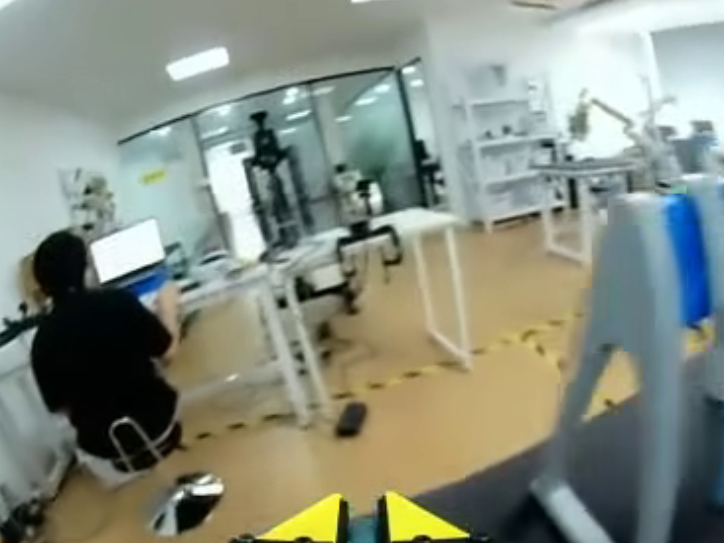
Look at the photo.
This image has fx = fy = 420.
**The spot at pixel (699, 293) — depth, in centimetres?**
~17 centimetres

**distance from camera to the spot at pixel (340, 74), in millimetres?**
~5317 millimetres

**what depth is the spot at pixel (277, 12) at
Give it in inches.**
~130 inches

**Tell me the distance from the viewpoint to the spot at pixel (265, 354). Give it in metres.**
~2.68 metres

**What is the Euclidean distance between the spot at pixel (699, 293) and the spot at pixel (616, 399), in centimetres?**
~160 centimetres

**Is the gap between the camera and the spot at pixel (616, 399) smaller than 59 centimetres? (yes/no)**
no

